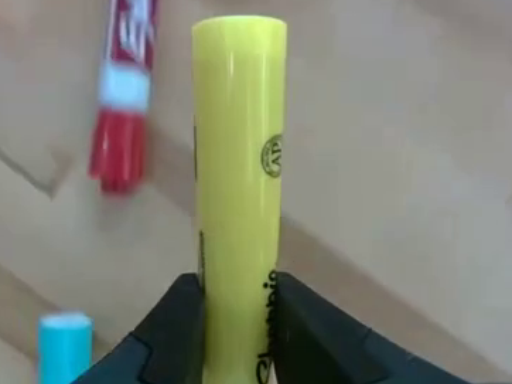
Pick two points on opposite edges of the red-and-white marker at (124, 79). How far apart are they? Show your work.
Actual size ≈ 1.7 cm
Edge pixels: (100, 77), (151, 82)
Apparent size = √((151 − 100)² + (82 − 77)²) = 51 px
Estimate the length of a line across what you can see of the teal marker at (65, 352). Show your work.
Actual size ≈ 1.8 cm
Edge pixels: (40, 352), (91, 352)
Apparent size = 91 − 40 = 51 px
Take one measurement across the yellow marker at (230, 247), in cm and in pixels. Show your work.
Actual size ≈ 1.6 cm
Edge pixels: (200, 247), (277, 247)
Apparent size = 277 − 200 = 77 px
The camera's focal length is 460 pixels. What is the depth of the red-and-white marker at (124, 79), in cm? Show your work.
Distance from the camera = focal length × actual size ÷ apparent size = 460 × 1.7 ÷ 51 = 15.3 cm
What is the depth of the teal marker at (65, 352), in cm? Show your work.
Distance from the camera = focal length × actual size ÷ apparent size = 460 × 1.8 ÷ 51 = 16.2 cm
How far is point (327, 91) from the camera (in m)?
0.161
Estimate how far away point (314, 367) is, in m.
0.075
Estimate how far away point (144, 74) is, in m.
0.152
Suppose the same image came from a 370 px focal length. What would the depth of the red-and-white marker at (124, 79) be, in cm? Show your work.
Distance from the camera = focal length × actual size ÷ apparent size = 370 × 1.7 ÷ 51 = 12.3 cm
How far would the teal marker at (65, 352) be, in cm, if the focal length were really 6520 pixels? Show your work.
Distance from the camera = focal length × actual size ÷ apparent size = 6520 × 1.8 ÷ 51 = 230.1 cm
